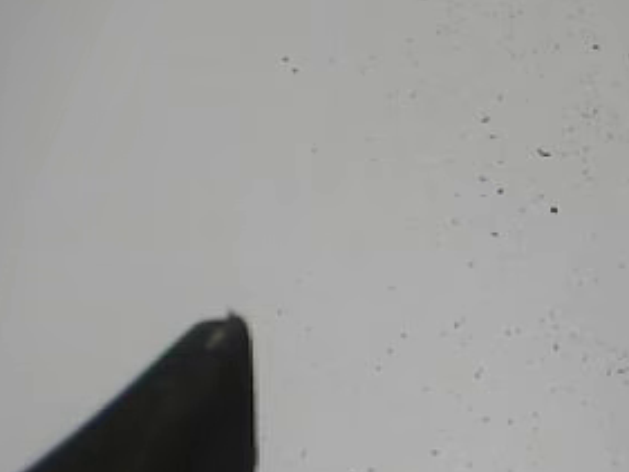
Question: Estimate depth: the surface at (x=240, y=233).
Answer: 39.6 centimetres.

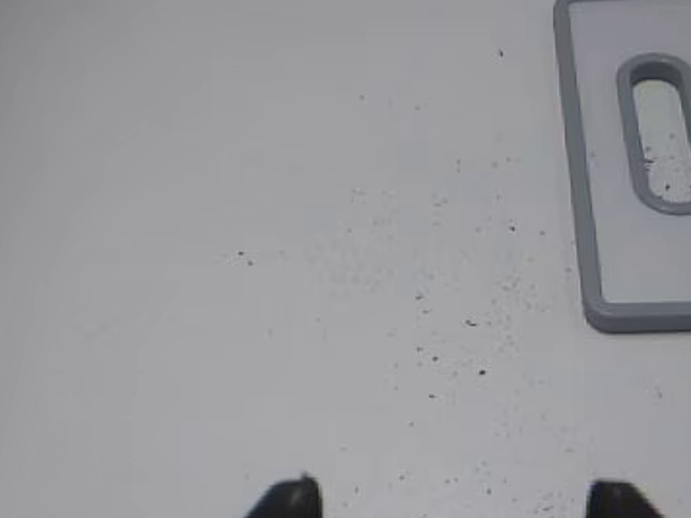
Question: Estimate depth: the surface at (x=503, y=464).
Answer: 35.1 centimetres.

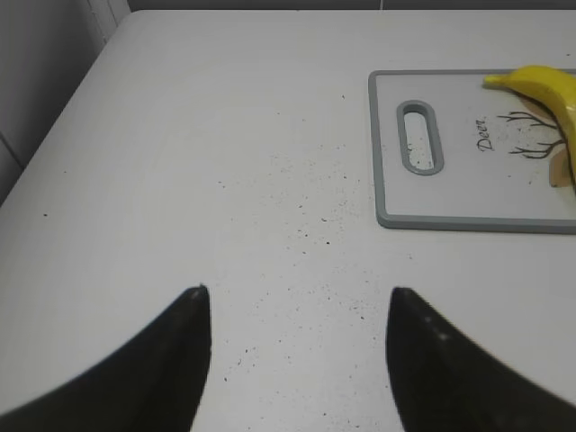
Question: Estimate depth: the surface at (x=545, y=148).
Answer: 43.0 centimetres.

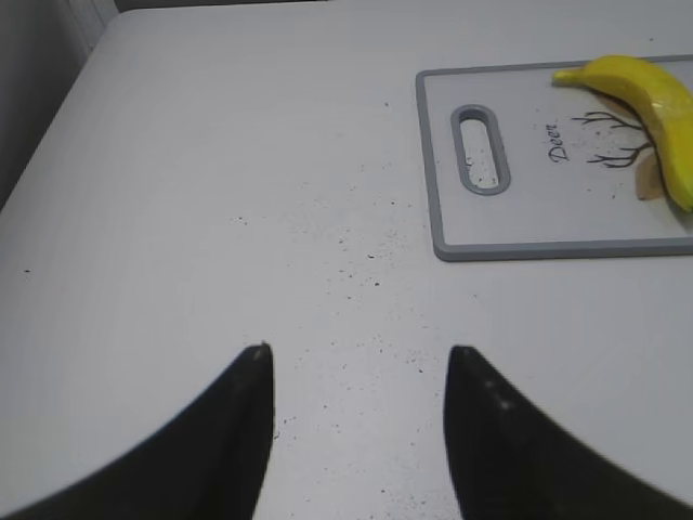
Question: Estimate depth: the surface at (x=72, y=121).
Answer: 52.1 centimetres.

